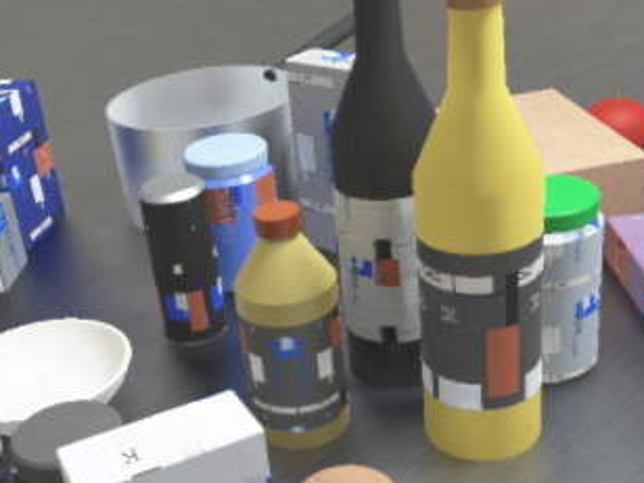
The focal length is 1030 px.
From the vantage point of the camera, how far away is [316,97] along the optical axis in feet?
2.950

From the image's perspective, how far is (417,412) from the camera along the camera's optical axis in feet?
2.368

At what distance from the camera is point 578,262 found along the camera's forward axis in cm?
69.6

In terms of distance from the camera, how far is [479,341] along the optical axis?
2.063 ft

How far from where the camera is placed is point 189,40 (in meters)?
1.729

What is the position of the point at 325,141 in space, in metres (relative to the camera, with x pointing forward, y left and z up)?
(0.913, -0.001, 0.087)

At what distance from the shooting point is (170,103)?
1.145 meters

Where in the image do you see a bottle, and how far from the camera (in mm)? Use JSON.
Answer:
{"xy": [379, 180], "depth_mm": 680}

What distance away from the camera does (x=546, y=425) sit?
697 millimetres

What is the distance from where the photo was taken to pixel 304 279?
25.61 inches
